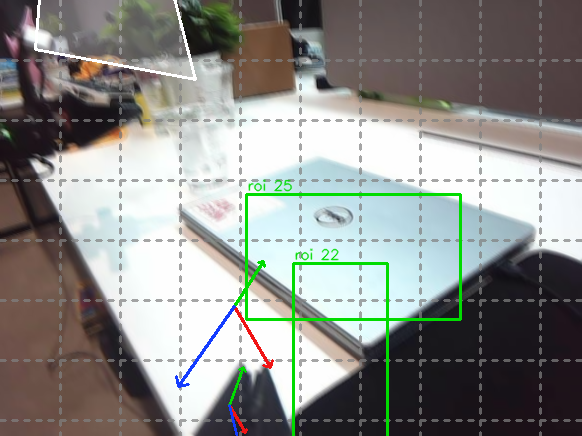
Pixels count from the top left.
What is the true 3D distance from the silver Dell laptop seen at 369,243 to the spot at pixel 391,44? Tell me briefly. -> Close to 63 centimetres.
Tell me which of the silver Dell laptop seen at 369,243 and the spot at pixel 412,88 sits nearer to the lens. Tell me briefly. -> The silver Dell laptop seen at 369,243 is in front.
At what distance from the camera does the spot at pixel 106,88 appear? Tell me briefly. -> The depth is 110 centimetres.
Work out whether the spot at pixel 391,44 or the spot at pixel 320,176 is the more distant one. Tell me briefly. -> My answer is the spot at pixel 391,44.
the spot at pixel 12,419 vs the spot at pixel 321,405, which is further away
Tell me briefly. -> Looks like the spot at pixel 12,419.
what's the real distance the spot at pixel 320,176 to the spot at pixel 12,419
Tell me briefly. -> The distance is about 118 centimetres.
